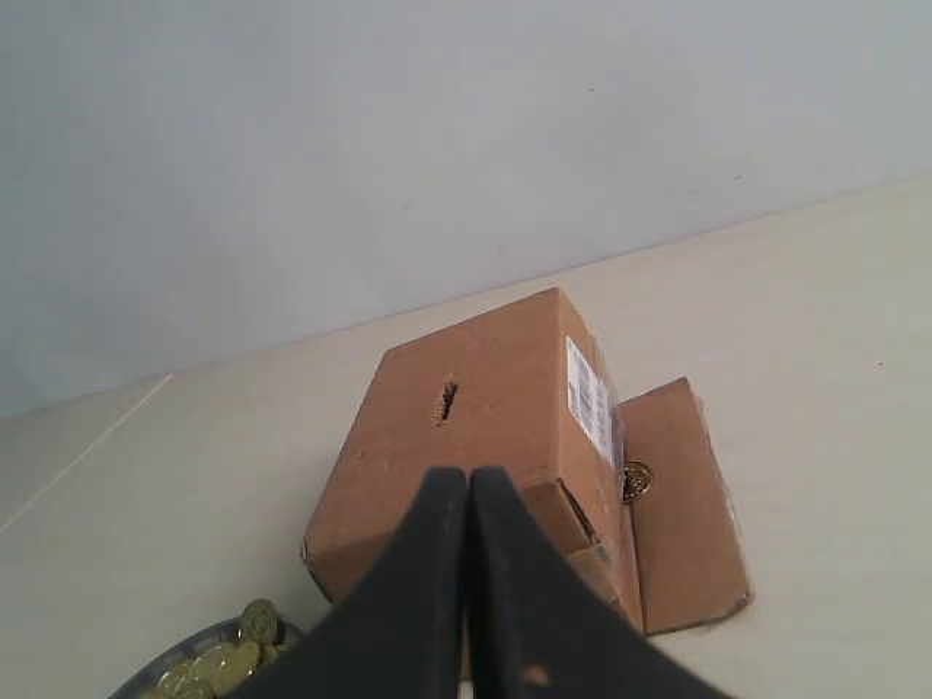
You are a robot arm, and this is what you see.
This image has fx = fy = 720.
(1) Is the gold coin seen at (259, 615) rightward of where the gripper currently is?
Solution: No
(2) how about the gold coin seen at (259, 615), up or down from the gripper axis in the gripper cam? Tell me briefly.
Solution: Down, in the camera frame.
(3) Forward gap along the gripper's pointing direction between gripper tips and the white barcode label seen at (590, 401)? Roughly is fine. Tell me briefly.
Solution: About 24 cm, forward only.
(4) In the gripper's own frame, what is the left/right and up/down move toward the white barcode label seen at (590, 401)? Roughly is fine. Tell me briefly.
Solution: It's 7 cm to the right and 10 cm down.
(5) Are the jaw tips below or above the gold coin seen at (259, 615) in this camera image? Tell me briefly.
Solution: In the camera image, the jaw tips are above the gold coin seen at (259, 615).
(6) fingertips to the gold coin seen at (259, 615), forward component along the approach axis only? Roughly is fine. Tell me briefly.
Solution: I'd say 27 cm.
